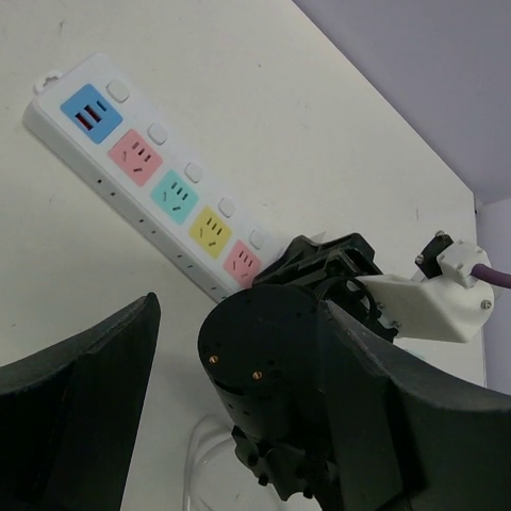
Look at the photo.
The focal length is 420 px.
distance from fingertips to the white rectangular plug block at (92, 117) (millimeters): 214
